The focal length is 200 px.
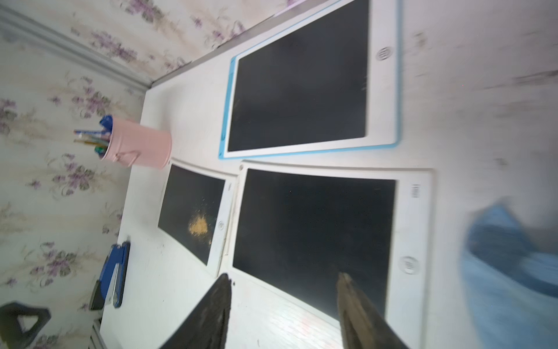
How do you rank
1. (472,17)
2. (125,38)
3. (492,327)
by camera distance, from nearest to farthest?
(492,327) < (472,17) < (125,38)

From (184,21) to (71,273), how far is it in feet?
2.343

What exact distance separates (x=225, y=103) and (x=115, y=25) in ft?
1.164

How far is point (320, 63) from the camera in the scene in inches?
9.78

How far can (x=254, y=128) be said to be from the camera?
0.984ft

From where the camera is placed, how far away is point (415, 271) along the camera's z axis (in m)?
0.167

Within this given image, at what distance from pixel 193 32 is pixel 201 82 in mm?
108

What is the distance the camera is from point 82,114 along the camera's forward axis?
1.892 ft

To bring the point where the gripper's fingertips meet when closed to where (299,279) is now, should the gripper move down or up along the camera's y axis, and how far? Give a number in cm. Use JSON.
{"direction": "down", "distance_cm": 6.2}

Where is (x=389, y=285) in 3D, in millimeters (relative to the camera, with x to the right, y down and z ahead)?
(99, 94, 175)

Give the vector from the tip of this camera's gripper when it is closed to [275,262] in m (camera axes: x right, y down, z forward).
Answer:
(-0.006, 0.054, 0.152)

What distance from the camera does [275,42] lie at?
0.300 m

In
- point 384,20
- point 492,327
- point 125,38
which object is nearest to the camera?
point 492,327

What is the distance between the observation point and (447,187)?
6.41 inches

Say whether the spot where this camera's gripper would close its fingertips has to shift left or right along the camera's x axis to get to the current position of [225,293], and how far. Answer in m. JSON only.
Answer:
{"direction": "left", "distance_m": 0.025}

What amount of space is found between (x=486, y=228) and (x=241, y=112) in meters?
0.311

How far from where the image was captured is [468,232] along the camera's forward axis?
15.2 centimetres

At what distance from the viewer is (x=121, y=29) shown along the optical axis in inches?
18.00

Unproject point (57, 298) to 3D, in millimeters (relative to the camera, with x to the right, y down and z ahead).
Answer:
(-621, 325, 545)

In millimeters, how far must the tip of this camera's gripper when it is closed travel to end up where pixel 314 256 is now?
134

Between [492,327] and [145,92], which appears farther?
[145,92]

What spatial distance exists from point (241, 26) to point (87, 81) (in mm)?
535

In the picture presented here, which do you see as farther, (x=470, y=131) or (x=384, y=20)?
(x=384, y=20)

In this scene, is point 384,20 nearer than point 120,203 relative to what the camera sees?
Yes

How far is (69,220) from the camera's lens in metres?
0.561

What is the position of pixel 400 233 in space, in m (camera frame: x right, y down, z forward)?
(0.109, 0.051, 0.177)

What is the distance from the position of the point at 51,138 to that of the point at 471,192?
0.866 m
